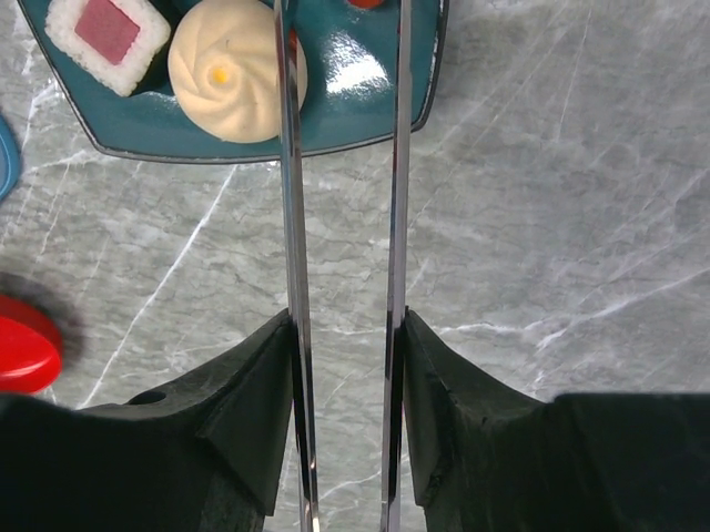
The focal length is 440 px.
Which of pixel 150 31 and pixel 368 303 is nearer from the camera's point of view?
pixel 150 31

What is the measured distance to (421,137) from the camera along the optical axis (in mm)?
221

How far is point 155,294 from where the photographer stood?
29.5 cm

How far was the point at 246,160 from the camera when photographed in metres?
0.218

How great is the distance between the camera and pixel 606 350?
0.908ft

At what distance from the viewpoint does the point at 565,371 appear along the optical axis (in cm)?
28.9

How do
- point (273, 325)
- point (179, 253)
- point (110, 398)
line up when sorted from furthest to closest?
point (110, 398) → point (179, 253) → point (273, 325)

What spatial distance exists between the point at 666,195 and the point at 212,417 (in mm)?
244

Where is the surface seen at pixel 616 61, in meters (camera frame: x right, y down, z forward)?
(0.114, -0.091, 0.194)

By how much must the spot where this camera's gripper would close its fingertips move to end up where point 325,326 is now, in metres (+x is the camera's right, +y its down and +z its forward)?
(-0.020, 0.023, 0.143)

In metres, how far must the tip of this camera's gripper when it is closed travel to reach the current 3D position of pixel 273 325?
0.030

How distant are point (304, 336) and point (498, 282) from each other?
0.553 ft

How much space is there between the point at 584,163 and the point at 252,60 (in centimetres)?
16.5

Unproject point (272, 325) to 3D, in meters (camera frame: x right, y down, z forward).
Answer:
(-0.027, 0.018, 0.128)

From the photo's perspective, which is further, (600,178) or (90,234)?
(90,234)

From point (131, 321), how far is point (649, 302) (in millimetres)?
340

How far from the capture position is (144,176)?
25.0 cm

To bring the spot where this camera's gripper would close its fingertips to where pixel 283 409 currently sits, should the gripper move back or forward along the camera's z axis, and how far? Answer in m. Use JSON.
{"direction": "back", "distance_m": 0.026}

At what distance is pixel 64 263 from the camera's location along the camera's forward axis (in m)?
0.290

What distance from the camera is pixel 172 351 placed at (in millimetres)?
321

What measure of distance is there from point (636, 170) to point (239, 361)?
216mm

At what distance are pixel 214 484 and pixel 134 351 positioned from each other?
0.297 meters

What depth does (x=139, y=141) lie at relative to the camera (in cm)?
21.6

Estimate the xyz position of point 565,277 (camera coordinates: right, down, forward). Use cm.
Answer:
(11.8, 0.8, 25.3)

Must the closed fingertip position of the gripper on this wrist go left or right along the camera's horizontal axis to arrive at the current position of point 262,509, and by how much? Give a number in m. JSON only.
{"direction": "left", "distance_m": 0.018}

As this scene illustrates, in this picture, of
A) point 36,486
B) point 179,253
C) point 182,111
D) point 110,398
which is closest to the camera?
point 36,486

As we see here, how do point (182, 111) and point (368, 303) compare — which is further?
point (368, 303)
